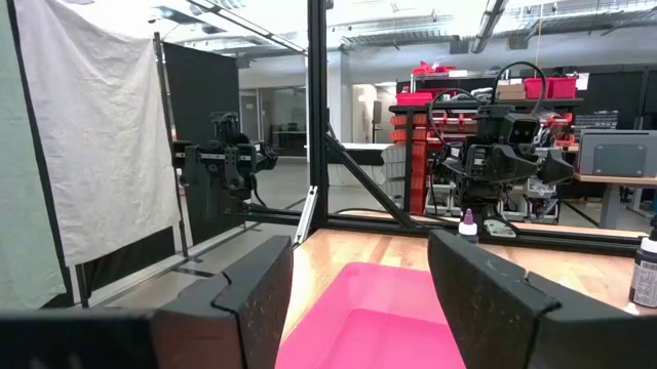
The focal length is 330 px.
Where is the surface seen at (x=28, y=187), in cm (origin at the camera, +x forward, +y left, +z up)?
(133.3, 121.0, -0.7)

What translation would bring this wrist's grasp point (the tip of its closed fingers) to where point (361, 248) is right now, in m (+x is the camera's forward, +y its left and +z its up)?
(0.592, -0.061, -0.115)

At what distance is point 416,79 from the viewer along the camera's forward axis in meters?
3.237

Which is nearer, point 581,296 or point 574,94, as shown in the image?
point 581,296

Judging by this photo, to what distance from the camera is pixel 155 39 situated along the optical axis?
1938mm

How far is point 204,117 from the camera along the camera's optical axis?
2.241 metres

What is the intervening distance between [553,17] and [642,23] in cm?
82.8

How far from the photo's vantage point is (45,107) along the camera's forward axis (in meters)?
1.425

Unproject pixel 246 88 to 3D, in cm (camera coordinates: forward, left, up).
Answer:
(474.7, 115.2, 138.0)

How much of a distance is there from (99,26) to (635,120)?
4228mm

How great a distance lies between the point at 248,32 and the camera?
4247 millimetres

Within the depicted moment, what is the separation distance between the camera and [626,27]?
349.8 centimetres

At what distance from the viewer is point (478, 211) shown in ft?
2.342

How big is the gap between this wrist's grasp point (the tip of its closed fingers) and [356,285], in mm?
376

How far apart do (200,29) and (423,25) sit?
2.792 m

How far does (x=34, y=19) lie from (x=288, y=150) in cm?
347.5

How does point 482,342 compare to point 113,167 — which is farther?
point 113,167

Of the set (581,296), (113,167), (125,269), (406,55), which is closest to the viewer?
(581,296)

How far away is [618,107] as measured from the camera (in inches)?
121.12

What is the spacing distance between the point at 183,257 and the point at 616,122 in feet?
12.916

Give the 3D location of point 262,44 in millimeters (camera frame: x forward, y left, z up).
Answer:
(4545, 895, 1928)

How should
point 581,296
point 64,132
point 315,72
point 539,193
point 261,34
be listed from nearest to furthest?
point 581,296, point 315,72, point 64,132, point 539,193, point 261,34

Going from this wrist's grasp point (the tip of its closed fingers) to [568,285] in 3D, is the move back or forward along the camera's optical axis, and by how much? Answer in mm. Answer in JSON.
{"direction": "forward", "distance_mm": 423}

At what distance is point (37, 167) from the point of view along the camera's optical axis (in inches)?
54.00

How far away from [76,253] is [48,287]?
190 millimetres

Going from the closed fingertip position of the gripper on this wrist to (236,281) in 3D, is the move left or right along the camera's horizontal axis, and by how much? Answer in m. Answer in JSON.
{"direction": "left", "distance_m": 0.029}

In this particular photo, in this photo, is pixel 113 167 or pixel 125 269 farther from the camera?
pixel 125 269
